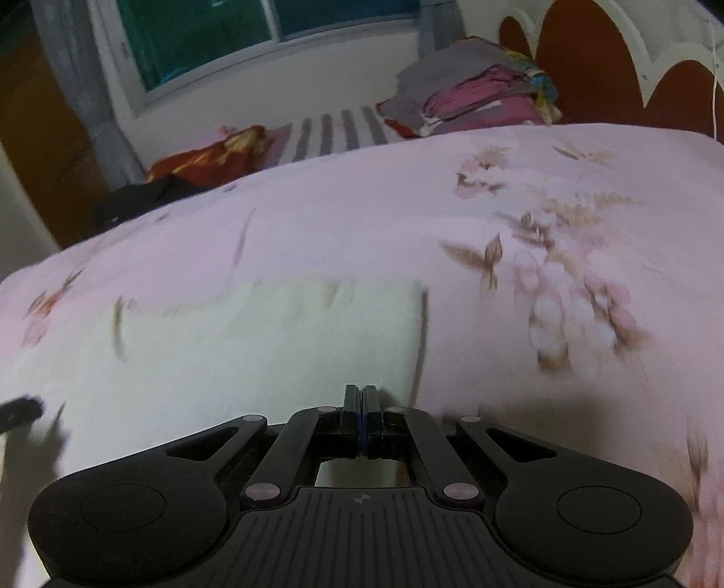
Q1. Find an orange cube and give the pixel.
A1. I can't answer that: there isn't an orange cube in the photo.

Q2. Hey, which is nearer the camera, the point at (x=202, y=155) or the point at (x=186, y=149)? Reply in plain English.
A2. Looking at the point at (x=202, y=155) and the point at (x=186, y=149), the camera sits closer to the point at (x=202, y=155).

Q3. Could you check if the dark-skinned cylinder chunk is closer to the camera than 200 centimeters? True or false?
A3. I can't spot any dark-skinned cylinder chunk.

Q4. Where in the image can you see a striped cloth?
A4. (x=335, y=131)

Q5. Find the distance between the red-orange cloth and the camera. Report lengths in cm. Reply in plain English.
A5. From the lens, the red-orange cloth is about 112 centimeters away.

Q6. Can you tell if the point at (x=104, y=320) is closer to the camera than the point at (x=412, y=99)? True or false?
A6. true

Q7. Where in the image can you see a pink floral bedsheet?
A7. (x=565, y=203)

